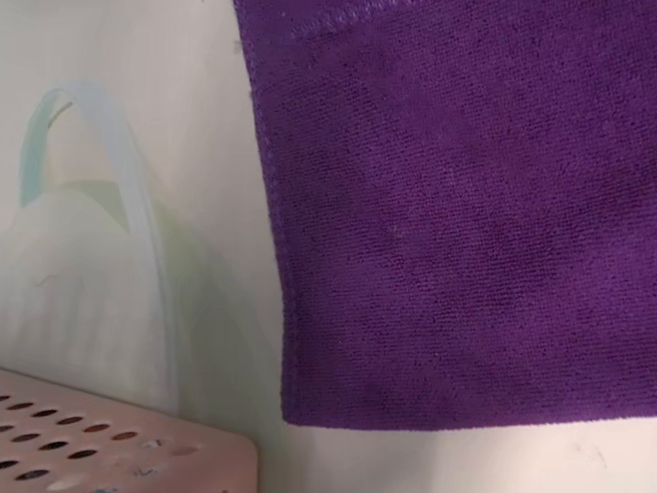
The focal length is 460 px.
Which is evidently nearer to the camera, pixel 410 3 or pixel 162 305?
pixel 410 3

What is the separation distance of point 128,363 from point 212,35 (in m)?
0.13

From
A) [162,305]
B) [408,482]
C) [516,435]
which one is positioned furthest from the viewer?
[162,305]

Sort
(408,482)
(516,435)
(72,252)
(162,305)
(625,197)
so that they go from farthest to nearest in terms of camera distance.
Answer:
(72,252) → (162,305) → (408,482) → (516,435) → (625,197)

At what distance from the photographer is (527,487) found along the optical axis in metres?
0.13

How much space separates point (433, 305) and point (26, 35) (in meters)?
0.21

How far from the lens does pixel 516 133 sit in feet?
0.40

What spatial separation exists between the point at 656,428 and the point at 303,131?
0.14 metres

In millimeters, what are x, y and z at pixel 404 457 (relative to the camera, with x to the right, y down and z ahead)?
(27, 68, 156)

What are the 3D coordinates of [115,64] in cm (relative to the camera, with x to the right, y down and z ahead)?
(-8.0, -6.8, 21.5)

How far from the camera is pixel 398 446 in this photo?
157 mm

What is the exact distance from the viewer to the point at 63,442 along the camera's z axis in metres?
0.19

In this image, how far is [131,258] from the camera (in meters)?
0.22

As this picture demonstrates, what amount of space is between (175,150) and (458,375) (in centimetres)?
13.6

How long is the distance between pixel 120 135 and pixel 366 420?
148 mm

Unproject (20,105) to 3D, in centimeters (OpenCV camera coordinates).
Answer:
(-13.0, -5.8, 24.8)

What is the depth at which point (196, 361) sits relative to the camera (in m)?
0.20

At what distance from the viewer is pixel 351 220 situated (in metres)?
0.15

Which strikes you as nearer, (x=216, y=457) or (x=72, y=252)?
(x=216, y=457)

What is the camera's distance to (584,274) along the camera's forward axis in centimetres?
11.5

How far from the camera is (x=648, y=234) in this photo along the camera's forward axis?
4.16 inches

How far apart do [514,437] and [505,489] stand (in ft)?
0.06

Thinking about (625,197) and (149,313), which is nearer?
(625,197)
